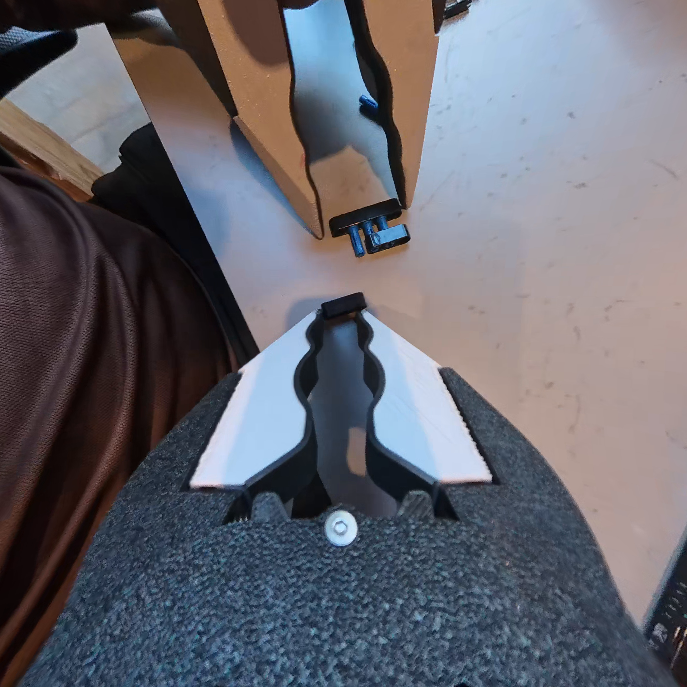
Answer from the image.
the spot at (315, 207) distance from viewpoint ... 0.142m
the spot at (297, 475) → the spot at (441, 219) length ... 0.148m
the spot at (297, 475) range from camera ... 0.071m
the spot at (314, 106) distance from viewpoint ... 0.178m
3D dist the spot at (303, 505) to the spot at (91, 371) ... 0.131m
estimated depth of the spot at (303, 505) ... 0.148m
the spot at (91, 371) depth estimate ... 0.150m
